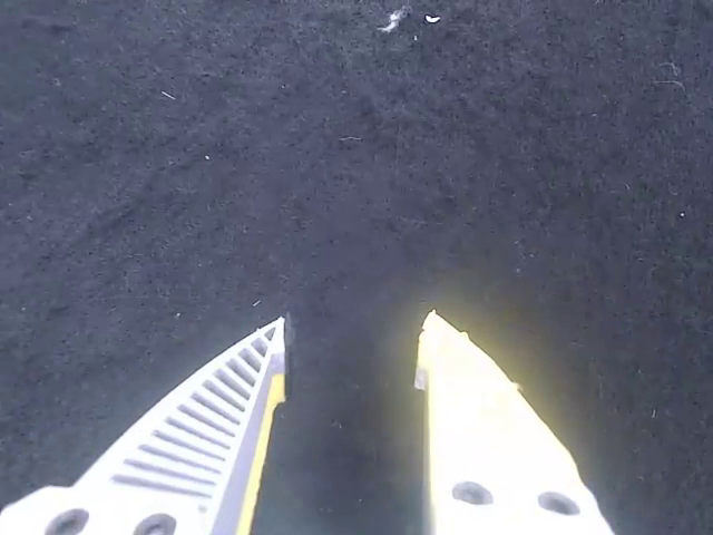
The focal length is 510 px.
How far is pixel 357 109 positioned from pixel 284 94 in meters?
0.03

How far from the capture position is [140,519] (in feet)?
0.23

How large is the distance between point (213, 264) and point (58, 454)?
74 mm

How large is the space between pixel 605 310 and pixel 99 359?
18.4 centimetres

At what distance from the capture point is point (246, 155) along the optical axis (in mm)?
177

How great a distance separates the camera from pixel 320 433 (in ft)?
0.57

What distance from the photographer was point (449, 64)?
0.20 meters

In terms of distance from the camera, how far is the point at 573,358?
0.640ft

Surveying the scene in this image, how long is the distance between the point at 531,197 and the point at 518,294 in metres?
0.04

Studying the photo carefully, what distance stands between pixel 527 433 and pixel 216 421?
0.06m

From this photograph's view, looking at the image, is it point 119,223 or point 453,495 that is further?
point 119,223

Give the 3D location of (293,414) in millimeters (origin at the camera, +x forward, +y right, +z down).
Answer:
(175, -17, 53)

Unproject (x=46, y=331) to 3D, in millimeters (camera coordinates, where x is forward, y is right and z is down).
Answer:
(159, -93, 22)

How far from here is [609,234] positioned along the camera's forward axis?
204mm

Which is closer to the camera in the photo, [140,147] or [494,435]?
[494,435]

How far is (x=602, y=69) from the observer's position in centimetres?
21.1

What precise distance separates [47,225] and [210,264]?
0.05 metres

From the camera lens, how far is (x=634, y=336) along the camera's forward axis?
201mm

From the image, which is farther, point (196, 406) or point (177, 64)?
point (177, 64)

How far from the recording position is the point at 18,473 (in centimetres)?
15.2

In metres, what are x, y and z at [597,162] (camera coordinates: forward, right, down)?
(0.206, 0.103, -0.040)
